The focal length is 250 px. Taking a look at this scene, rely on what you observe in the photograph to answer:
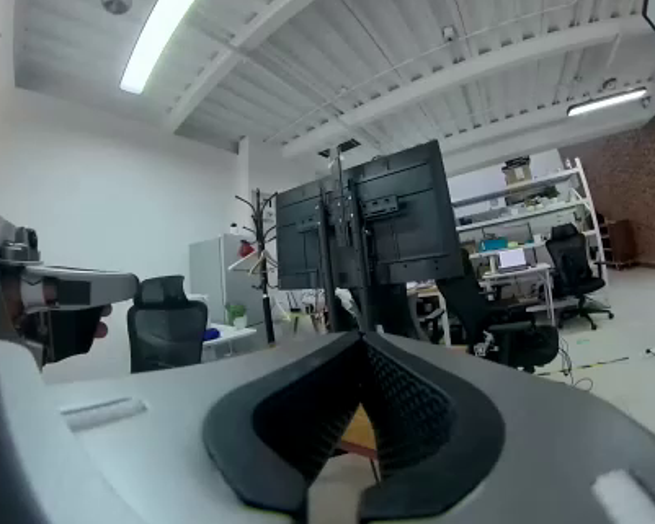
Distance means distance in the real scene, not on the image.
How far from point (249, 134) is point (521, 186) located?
345.7cm

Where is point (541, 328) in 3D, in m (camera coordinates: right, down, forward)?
(1.130, 0.418, 1.030)

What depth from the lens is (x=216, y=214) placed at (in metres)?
2.474

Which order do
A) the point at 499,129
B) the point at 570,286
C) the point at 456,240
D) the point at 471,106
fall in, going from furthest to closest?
the point at 499,129
the point at 471,106
the point at 570,286
the point at 456,240

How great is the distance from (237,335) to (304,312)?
0.856 metres

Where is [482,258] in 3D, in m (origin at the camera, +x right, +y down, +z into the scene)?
(1.935, 0.014, 2.705)

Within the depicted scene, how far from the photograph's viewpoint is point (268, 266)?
163.5 centimetres

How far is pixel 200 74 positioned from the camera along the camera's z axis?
1602mm

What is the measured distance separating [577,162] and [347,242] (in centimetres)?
302.5

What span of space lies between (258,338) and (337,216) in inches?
53.32

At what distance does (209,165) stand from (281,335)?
198.6 centimetres

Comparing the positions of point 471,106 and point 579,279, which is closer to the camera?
point 579,279

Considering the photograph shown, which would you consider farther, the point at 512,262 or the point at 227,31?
the point at 512,262

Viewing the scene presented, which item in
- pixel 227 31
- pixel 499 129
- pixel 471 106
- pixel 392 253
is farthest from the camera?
pixel 499 129

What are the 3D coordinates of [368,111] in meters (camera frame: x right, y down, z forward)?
(0.386, -1.536, 2.177)

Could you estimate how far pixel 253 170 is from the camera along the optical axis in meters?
2.674

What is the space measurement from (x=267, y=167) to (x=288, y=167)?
1.157 feet

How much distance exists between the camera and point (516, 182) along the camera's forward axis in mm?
2359

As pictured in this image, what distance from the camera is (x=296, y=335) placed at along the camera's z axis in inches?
97.86

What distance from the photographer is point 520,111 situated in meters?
2.190

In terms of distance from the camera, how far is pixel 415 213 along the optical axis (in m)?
1.034

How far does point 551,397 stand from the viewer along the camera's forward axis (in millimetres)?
50

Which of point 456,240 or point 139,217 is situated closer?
point 456,240
